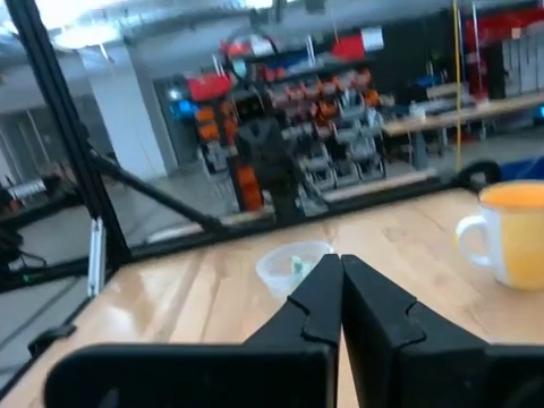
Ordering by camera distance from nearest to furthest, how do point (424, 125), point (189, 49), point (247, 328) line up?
1. point (247, 328)
2. point (424, 125)
3. point (189, 49)

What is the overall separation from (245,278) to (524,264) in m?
0.38

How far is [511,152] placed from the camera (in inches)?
125.90

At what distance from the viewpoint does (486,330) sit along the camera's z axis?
345mm

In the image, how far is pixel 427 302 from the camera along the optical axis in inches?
16.19

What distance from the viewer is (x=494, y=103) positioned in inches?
89.19

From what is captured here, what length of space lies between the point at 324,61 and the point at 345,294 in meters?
2.41

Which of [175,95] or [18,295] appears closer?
[18,295]

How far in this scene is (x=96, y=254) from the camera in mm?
715

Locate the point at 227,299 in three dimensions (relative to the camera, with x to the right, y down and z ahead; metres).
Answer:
(-0.063, 0.138, 0.537)

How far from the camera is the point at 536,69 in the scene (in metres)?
2.24

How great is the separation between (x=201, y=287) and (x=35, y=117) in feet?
16.97

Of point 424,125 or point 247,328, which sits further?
point 424,125

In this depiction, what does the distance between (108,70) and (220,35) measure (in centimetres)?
156.1

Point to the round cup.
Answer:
[294, 269]

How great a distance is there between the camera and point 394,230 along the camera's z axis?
616 millimetres

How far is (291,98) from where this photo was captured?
240.5 cm

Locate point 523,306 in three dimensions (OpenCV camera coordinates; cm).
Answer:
(26.1, 10.7, 36.2)
